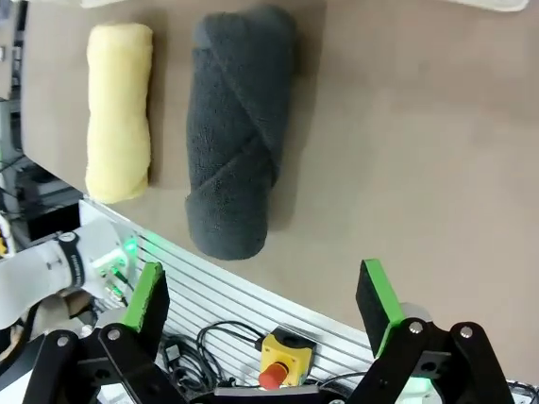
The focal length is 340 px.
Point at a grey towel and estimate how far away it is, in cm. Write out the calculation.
Position in the image: (237, 129)
Endpoints: (187, 127), (284, 136)
Size in the image = √((284 - 187)² + (136 - 127)²) = 97 px
Real size ≈ 8.1 cm
Distance = focal length × real size / size in the image = 340 × 8.1 / 97 = 28.4 cm
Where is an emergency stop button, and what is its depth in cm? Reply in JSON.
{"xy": [279, 367], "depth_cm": 49.5}
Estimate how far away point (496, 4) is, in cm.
19.0
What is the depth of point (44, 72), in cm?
54.8
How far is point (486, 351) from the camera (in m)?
0.081
